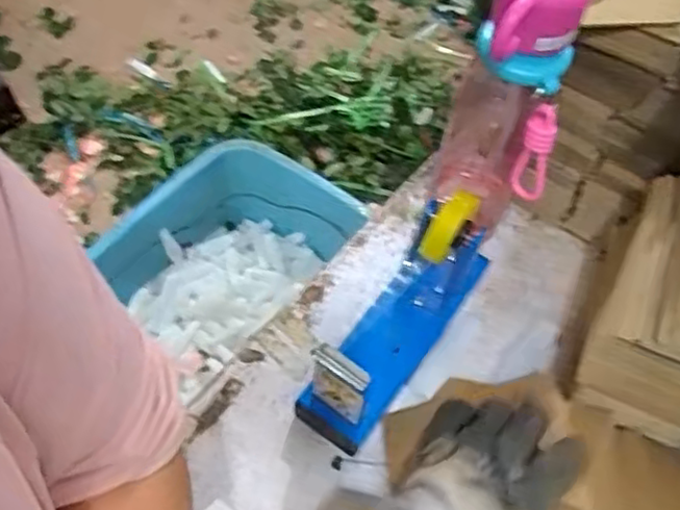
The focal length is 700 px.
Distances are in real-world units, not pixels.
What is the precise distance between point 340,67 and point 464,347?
1596 mm

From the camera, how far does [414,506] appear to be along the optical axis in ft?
1.377

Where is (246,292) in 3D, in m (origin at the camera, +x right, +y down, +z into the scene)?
(-0.172, 0.070, 1.282)

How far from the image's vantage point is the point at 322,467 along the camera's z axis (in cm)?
54.1

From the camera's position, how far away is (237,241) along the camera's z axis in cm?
136.2

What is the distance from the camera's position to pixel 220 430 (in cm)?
55.2

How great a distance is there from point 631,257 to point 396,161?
1145 mm

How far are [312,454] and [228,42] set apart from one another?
5.816ft

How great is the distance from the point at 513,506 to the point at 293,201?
968 millimetres

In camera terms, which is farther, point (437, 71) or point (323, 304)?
point (437, 71)

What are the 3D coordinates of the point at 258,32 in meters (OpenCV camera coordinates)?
(-0.247, -0.675, 2.120)

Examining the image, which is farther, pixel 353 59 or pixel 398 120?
pixel 353 59

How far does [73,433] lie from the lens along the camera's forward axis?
0.285m

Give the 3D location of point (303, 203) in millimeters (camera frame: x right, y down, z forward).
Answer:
(-68, -97, 1310)

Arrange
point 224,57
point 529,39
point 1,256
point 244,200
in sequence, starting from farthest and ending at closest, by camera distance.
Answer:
point 224,57 → point 244,200 → point 529,39 → point 1,256

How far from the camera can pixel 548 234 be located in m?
0.669

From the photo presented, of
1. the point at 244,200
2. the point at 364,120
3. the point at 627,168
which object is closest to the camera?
the point at 627,168

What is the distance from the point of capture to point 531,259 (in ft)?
2.130

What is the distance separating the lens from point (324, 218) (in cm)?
130.3

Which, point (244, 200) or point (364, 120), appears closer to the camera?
point (244, 200)

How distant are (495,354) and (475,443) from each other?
14.3 centimetres

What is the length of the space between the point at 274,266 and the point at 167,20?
1.162 m

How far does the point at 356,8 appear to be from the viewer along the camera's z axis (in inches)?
87.39
